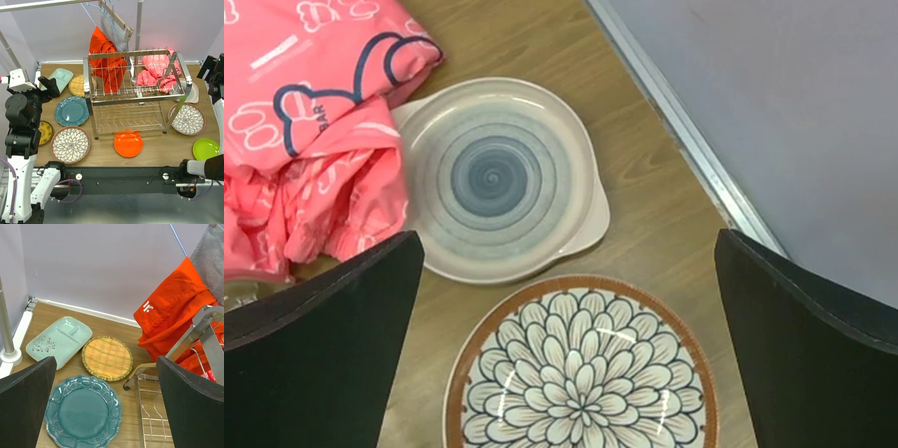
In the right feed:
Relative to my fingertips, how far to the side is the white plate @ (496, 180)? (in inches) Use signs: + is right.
-2.9
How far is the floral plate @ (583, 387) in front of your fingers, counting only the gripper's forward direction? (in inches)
2.3
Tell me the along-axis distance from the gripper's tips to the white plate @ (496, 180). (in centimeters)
21.9
